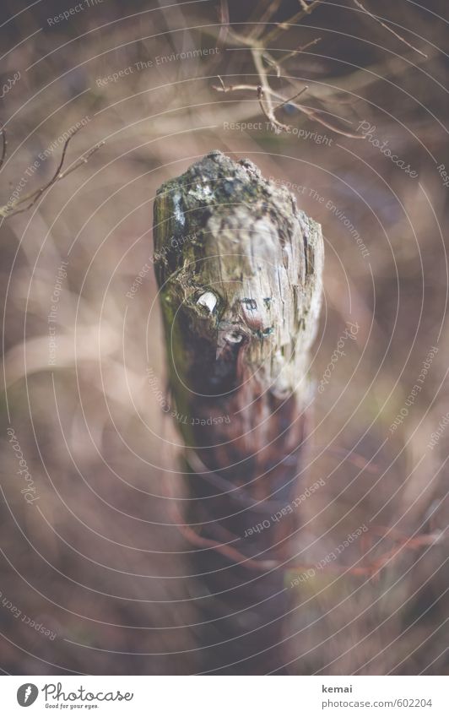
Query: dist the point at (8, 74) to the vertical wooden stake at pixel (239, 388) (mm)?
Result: 449
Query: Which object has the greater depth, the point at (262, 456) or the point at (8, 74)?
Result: point at (8, 74)
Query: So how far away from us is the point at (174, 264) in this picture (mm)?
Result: 415
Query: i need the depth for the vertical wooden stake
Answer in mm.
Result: 438
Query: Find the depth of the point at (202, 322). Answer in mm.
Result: 416
